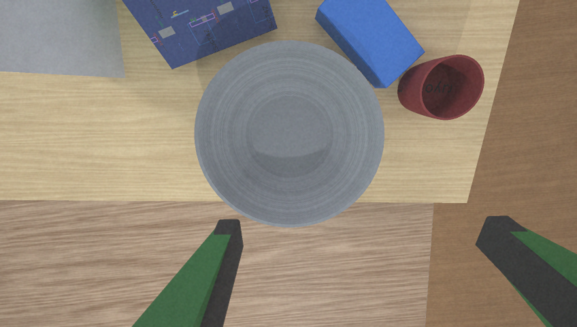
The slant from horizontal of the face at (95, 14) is 90°.
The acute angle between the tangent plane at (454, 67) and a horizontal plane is 87°.
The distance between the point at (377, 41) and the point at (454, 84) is 82 mm.
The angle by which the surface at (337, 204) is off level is 52°.
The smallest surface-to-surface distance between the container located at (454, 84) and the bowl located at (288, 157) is 30 mm.
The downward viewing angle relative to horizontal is 72°.
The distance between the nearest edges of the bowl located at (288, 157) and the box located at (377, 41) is 19 mm.
